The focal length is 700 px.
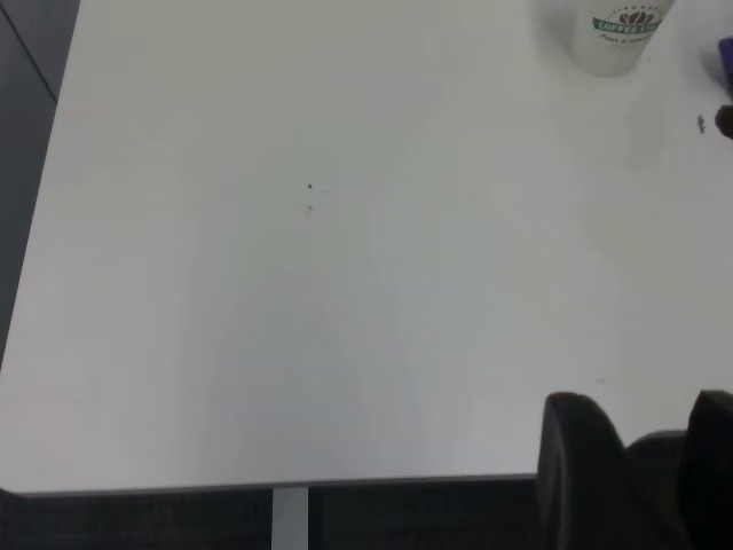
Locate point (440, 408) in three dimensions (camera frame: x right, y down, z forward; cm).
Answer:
(4.5, 8.6, 48.3)

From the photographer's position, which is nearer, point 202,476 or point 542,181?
point 202,476

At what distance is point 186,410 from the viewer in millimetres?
487

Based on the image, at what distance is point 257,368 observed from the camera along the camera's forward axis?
500 millimetres

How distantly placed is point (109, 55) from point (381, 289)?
34.2cm

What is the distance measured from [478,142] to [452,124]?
0.093 ft

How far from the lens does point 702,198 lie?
1.830ft

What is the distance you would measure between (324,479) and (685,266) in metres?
0.309

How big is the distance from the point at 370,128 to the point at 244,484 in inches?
12.07

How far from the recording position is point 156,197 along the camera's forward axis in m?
0.568

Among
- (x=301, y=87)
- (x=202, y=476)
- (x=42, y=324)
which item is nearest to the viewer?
(x=202, y=476)

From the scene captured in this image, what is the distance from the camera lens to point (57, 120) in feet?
1.992

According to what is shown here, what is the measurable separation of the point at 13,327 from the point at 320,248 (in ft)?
0.761

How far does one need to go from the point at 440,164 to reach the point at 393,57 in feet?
0.406

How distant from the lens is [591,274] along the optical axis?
0.529 m

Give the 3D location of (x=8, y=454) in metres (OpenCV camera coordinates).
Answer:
(-0.246, 0.115, 0.477)

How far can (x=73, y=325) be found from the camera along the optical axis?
51.9 centimetres

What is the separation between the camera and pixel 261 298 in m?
0.525

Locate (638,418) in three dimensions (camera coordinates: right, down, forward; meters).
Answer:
(0.178, 0.091, 0.477)

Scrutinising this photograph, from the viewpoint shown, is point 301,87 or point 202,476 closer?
point 202,476

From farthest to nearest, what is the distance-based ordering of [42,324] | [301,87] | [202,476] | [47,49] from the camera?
[47,49] > [301,87] > [42,324] > [202,476]

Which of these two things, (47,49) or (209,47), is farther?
(47,49)

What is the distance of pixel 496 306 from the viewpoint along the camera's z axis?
0.518m
